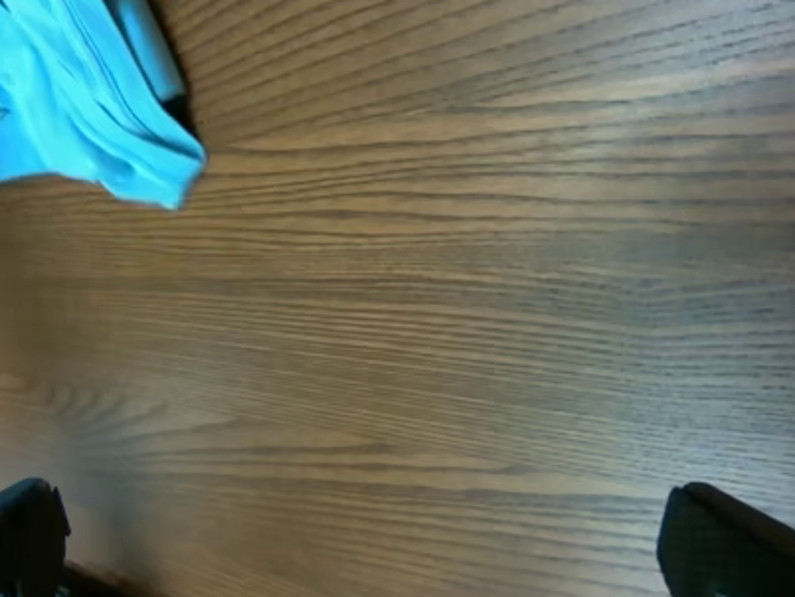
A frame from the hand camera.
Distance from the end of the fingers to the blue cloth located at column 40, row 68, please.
The gap from the gripper tips to the blue cloth is around 351 mm.
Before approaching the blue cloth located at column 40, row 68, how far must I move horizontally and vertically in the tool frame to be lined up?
In the gripper's own frame, pointing the fingers straight at the blue cloth located at column 40, row 68 calls for a shift of 181 mm to the left and 31 mm up.
